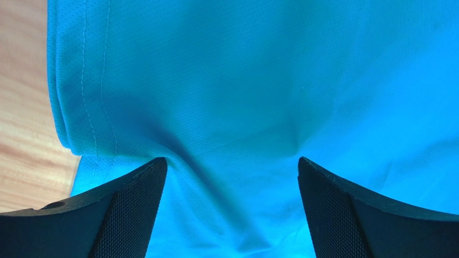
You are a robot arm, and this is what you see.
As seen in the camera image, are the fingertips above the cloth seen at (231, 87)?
No.
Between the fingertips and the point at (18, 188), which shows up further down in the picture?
The point at (18, 188) is further down in the picture.
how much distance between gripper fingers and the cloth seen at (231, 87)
Looks like 1.9 inches.
